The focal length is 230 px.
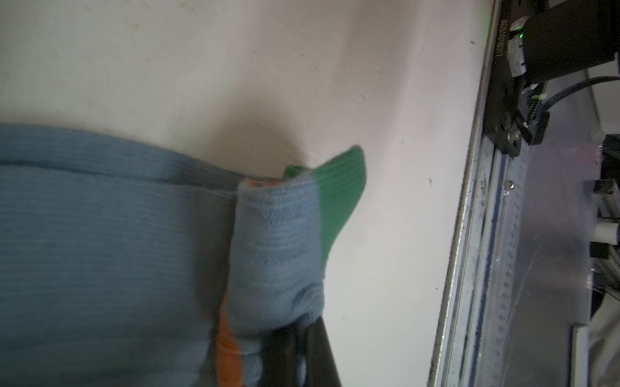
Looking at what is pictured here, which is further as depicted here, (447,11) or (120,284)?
(447,11)

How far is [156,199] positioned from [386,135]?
137mm

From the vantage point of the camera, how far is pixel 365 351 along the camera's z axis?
0.15m

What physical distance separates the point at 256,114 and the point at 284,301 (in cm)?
7.7

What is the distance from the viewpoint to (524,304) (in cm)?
29.3

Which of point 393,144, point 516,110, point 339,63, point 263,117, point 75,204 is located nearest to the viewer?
point 75,204

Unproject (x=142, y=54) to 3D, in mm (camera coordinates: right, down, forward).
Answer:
(-62, -48, 84)

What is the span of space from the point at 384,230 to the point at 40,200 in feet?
0.53

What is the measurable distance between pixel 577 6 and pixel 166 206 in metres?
0.35

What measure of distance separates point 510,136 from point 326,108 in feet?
0.75

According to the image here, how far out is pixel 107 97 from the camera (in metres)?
0.08

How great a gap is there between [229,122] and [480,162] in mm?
244

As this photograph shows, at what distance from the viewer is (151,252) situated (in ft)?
0.26

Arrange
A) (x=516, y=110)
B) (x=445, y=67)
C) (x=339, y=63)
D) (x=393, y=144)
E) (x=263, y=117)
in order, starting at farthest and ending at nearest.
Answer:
(x=516, y=110)
(x=445, y=67)
(x=393, y=144)
(x=339, y=63)
(x=263, y=117)

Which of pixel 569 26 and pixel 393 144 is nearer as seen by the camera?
pixel 393 144

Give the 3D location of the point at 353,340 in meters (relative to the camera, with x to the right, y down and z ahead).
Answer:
(0.027, 0.085, 0.145)

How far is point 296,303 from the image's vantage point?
7.6cm

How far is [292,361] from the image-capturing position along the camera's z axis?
6.7cm

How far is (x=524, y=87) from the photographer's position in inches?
10.17

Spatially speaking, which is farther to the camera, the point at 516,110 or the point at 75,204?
the point at 516,110

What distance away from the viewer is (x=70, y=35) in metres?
0.07

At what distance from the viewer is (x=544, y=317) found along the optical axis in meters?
0.33

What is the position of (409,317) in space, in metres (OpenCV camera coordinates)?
(0.074, 0.087, 0.176)
